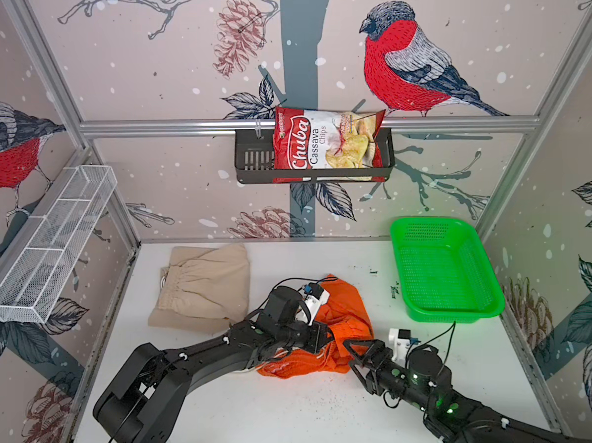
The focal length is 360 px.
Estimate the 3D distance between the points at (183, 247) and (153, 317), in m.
0.27
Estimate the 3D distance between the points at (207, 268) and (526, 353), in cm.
95.7
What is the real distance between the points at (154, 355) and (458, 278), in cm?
96.4
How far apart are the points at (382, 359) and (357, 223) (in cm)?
62.3
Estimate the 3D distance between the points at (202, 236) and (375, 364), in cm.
78.4
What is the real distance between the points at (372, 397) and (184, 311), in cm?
55.8
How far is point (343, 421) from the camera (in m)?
0.85
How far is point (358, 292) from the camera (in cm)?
108.0
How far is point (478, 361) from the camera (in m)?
0.95
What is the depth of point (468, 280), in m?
1.09
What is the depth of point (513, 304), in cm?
109.1
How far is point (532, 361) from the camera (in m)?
1.00
